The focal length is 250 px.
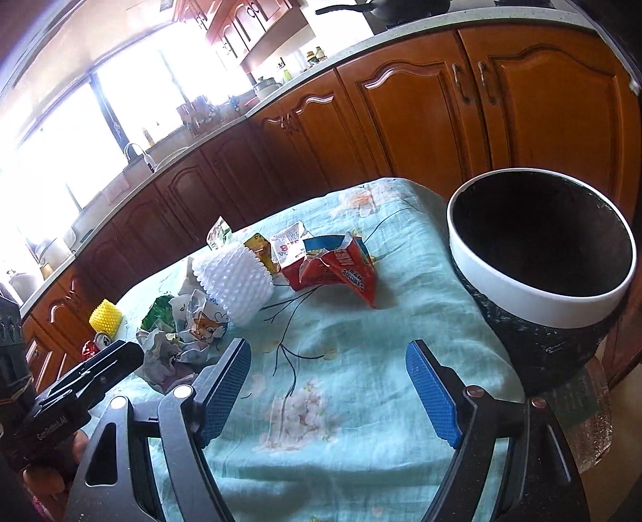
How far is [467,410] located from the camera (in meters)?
0.064

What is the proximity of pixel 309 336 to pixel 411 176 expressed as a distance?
30.32 inches

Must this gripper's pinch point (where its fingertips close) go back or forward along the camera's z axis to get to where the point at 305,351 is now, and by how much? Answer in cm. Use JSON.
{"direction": "forward", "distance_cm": 6.1}

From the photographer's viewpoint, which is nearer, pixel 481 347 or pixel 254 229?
pixel 481 347

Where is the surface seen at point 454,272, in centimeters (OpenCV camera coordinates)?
(10.4, -0.4, 18.4)

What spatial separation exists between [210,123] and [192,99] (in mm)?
340

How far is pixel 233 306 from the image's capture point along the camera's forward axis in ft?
0.714

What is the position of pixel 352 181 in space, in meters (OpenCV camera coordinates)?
(0.113, -0.427, 1.050)

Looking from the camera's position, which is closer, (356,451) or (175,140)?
(356,451)

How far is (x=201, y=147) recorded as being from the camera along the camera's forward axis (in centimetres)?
122.6

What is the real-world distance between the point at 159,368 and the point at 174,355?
0.021 m

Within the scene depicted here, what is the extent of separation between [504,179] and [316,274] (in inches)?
9.61

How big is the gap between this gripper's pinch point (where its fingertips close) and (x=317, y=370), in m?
0.057

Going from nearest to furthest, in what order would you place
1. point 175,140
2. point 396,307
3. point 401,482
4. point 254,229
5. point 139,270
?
point 401,482
point 396,307
point 254,229
point 139,270
point 175,140

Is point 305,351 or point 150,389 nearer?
point 305,351

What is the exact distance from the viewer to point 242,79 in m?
1.538

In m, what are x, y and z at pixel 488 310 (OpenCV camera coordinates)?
(0.116, 0.024, 0.150)

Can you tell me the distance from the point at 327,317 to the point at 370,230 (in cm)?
11.8

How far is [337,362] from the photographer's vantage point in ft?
0.566

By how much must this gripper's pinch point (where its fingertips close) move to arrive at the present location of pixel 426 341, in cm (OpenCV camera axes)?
(6.5, 0.6, 2.1)

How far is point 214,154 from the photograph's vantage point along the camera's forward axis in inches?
50.54

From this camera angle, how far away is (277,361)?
195 mm

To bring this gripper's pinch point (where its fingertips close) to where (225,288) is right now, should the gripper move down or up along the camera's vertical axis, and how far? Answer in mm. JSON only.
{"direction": "up", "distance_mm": 26}

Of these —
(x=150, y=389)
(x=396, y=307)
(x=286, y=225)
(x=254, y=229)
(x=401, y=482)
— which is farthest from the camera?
(x=254, y=229)

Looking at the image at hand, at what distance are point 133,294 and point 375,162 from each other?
939mm

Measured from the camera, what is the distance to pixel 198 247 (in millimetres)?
1439

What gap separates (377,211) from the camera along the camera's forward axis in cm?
29.5
